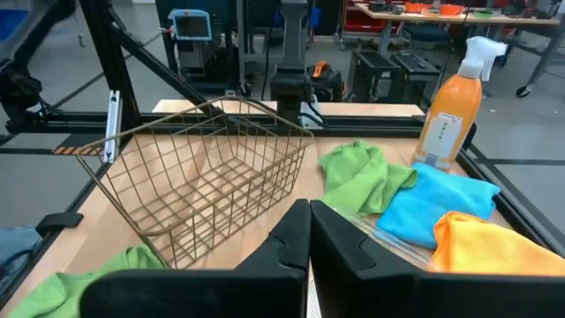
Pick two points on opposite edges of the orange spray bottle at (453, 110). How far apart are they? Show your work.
True size ≈ 22.9 cm
Opposite edges: (430, 164), (485, 38)
Apparent size = sqrt((485 - 430)^2 + (164 - 38)^2) = 137 px
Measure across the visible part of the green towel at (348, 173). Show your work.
True size ≈ 15.2 cm
Opposite edges: (322, 157), (390, 199)
Apparent size = sqrt((390 - 322)^2 + (199 - 157)^2) = 80 px
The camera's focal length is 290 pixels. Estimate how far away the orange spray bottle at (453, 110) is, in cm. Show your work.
Distance from the camera = focal length * true size / apparent size = 290 * 22.9 / 137 = 48.5 cm
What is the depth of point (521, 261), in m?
0.348
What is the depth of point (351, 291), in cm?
6.0
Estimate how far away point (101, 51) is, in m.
0.545
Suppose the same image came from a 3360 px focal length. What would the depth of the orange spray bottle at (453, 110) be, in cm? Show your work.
Distance from the camera = focal length * true size / apparent size = 3360 * 22.9 / 137 = 561.6 cm
